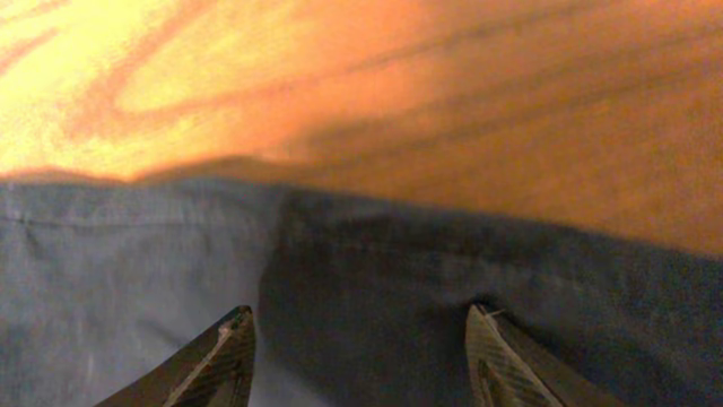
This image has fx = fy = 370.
<question>Find: distance between gripper tips and the navy garment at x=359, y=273.</question>
<answer>19 millimetres</answer>
